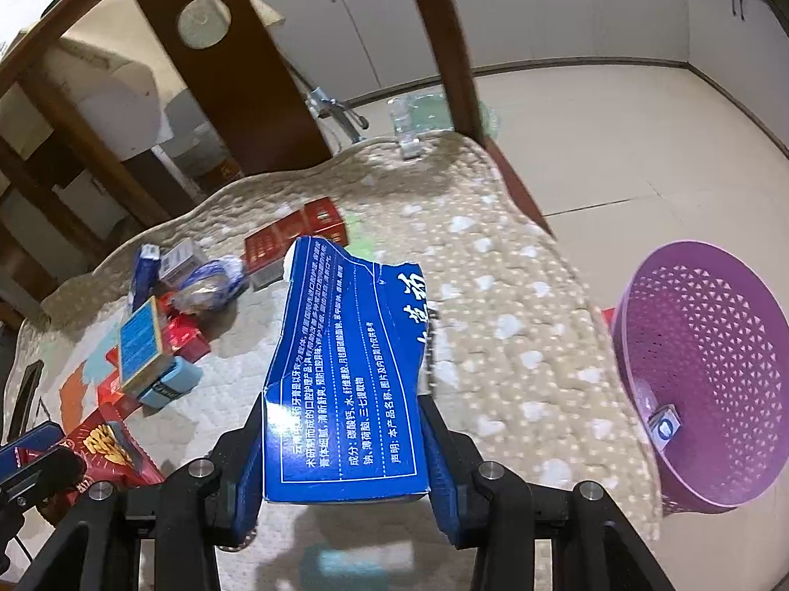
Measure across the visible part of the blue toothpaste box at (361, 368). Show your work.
Real span ≈ 5.0 cm
Endpoints: (268, 370), (420, 368)
Apparent span = √((420 − 268)² + (370 − 368)²) = 152 px
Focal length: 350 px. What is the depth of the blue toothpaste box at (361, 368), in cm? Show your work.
Distance from the camera = focal length × real span ÷ apparent span = 350 × 5.0 ÷ 152 = 11.5 cm
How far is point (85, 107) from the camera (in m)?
0.244
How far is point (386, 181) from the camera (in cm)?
32.2
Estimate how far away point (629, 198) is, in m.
0.660
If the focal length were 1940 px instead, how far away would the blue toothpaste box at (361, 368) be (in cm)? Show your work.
Distance from the camera = focal length × real span ÷ apparent span = 1940 × 5.0 ÷ 152 = 63.8 cm
